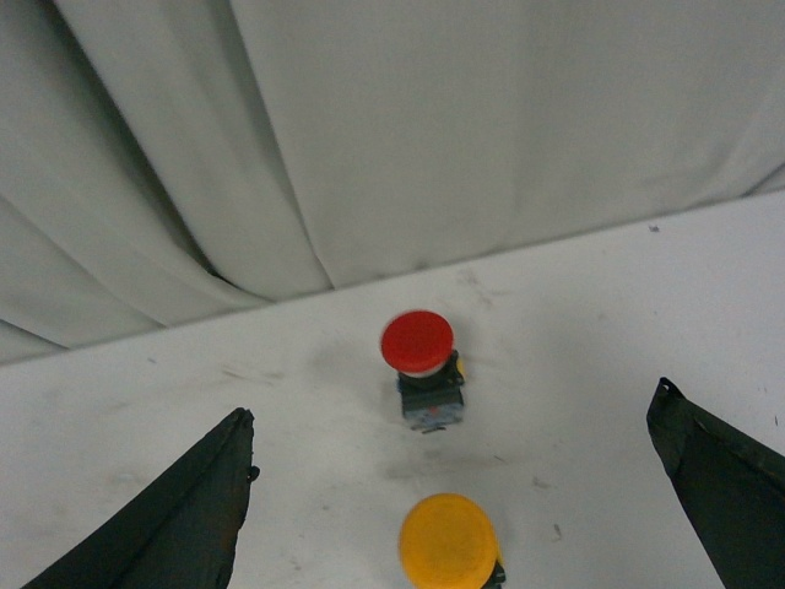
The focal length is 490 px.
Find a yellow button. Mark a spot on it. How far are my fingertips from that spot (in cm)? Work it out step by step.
Where the fingertips would meet: pixel (431, 410), depth ≈ 10.0 cm
Yellow button: pixel (449, 538), depth ≈ 18.7 cm
Ahead = object depth - fingertip depth = 18.7 - 10.0 = 8.7 cm
Right of the fingertips ≈ 1.4 cm
Down from the fingertips ≈ 6.9 cm
Distance = sqrt(ahead^2 + right^2 + down^2) = sqrt(8.7^2 + 1.4^2 + 6.9^2) = 11.2 cm
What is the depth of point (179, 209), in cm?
27.8
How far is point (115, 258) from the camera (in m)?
0.30
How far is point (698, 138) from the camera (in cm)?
29.9
